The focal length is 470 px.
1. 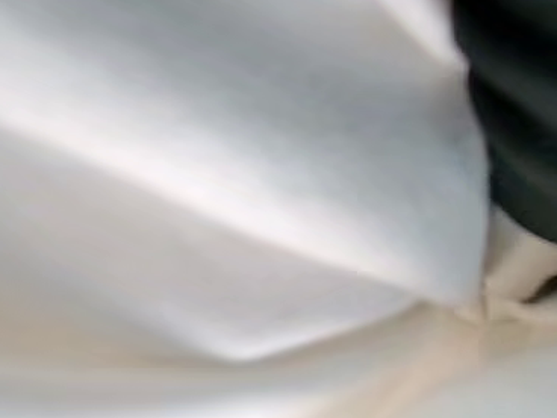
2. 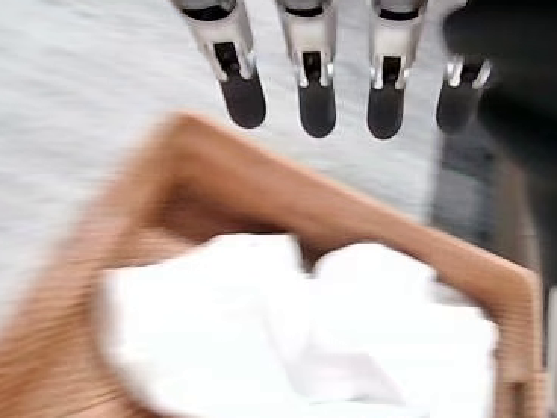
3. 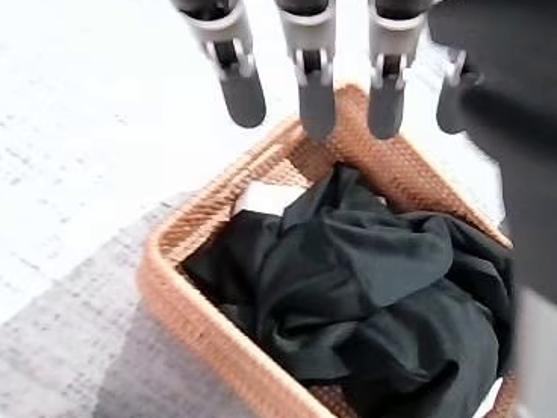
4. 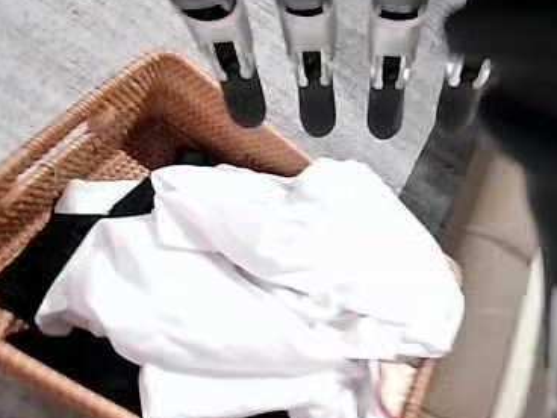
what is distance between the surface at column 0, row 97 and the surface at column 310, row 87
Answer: approximately 65.8 centimetres
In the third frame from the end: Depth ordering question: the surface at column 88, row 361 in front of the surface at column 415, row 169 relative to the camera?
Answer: yep
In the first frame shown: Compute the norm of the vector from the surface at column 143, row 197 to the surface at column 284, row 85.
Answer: approximately 2.4 centimetres
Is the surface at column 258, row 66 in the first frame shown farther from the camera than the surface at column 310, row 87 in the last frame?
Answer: nope
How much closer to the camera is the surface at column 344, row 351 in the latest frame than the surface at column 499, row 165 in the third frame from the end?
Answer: 48.1 centimetres
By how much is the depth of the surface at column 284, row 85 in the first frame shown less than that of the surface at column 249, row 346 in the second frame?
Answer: 34.6 centimetres
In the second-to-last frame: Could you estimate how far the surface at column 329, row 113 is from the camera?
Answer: approximately 19.2 centimetres
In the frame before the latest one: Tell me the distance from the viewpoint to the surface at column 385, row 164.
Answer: approximately 55.1 centimetres
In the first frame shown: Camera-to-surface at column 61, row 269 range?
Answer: approximately 7.7 centimetres
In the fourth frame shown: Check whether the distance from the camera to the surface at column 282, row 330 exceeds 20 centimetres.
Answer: yep
